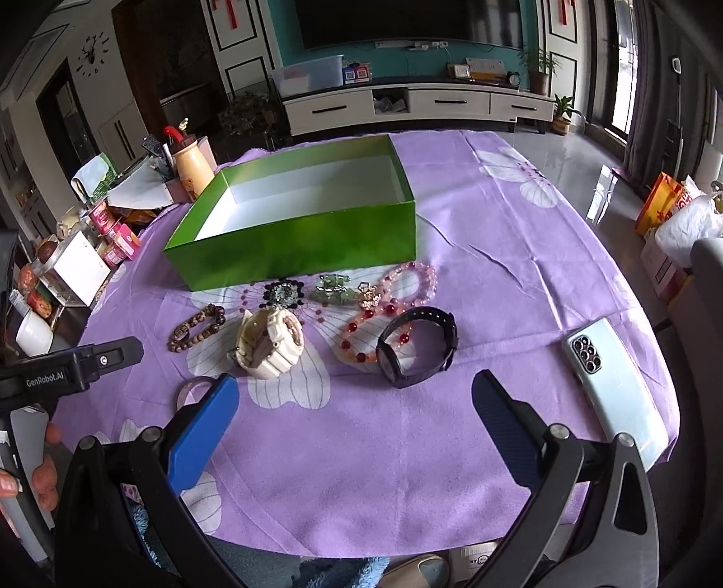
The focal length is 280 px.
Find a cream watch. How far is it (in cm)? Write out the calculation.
Position in the image: (277, 325)
Edge pixels: (265, 379), (276, 306)
Size in the image = sqrt((276 - 265)^2 + (379 - 306)^2) = 74 px
Physical size ≈ 6.1 cm
Depth = focal length * physical size / size in the image = 280 * 6.1 / 74 = 23.1 cm
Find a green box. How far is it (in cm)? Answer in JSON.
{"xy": [279, 225], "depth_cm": 24.3}
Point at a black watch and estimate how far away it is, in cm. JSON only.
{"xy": [387, 360], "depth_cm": 19.2}
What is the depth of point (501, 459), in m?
0.152
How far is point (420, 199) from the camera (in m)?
0.360
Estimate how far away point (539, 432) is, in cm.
6.2
